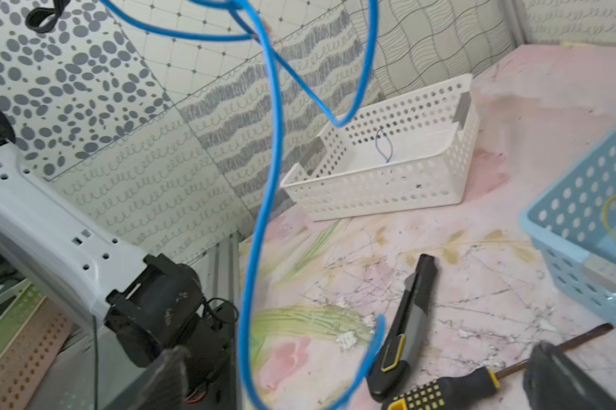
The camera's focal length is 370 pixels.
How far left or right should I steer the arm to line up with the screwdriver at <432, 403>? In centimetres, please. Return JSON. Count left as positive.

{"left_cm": -5.8}

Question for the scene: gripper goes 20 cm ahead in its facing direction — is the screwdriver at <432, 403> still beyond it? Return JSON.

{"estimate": false}

